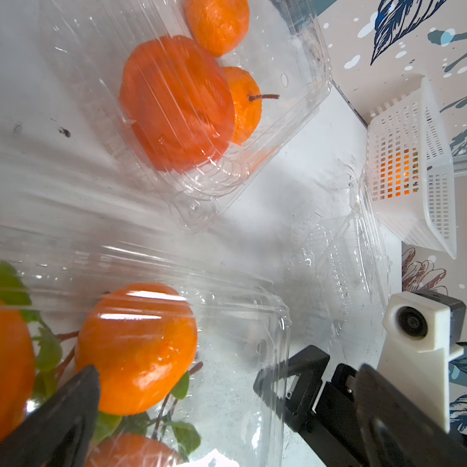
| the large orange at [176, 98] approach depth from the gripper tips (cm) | 10 |
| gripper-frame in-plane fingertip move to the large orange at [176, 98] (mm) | 28 to the left; 82 up |
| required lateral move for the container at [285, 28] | right |
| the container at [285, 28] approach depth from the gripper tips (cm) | 37 |
